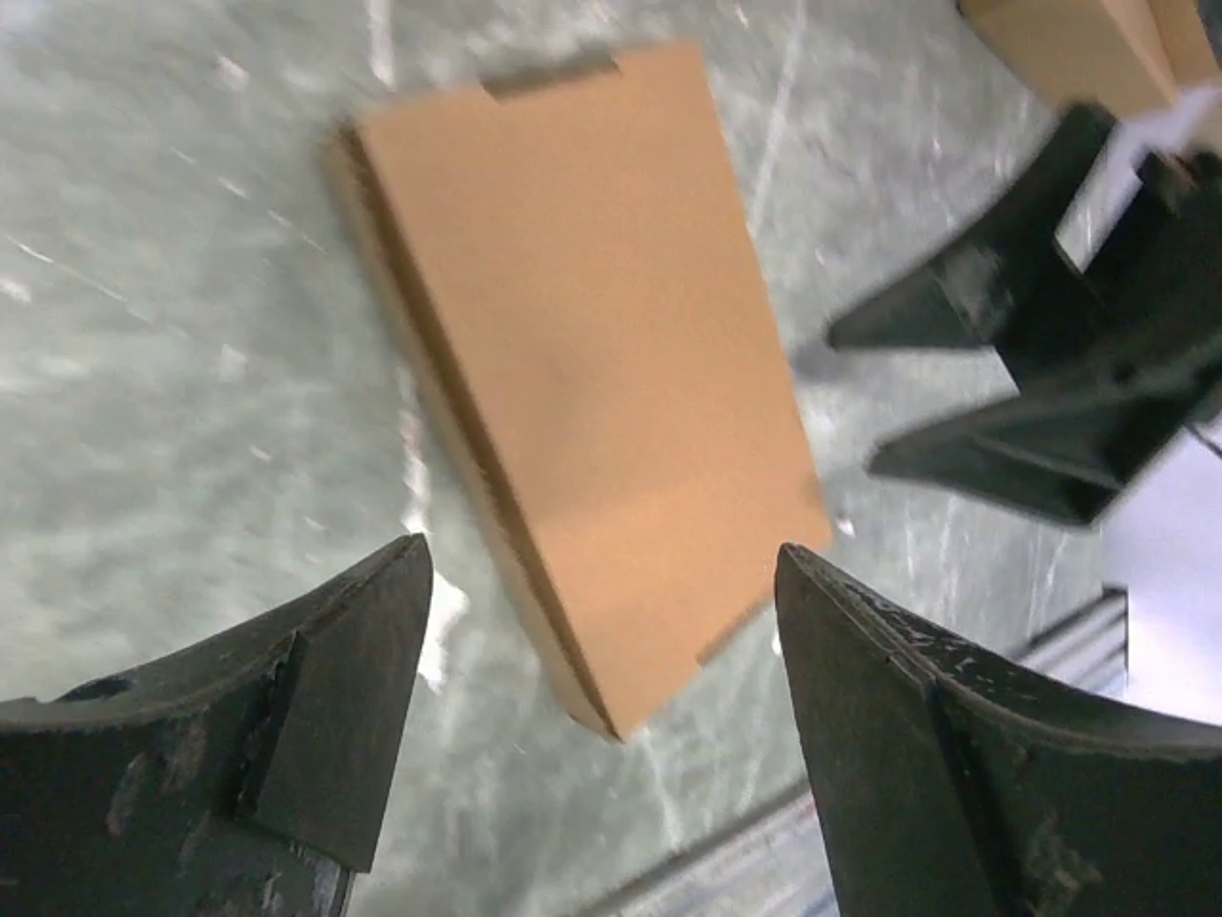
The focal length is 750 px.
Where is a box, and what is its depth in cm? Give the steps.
Pixel: (554, 228)
Endpoints: (507, 82), (678, 689)
Apparent size = √((678 − 507)² + (689 − 82)²) = 631 px
True size ≈ 20.0 cm
Depth = focal length × true size / apparent size = 750 × 20.0 / 631 = 23.8 cm
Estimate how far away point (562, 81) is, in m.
0.22
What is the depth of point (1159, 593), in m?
0.63
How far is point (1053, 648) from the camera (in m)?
0.55
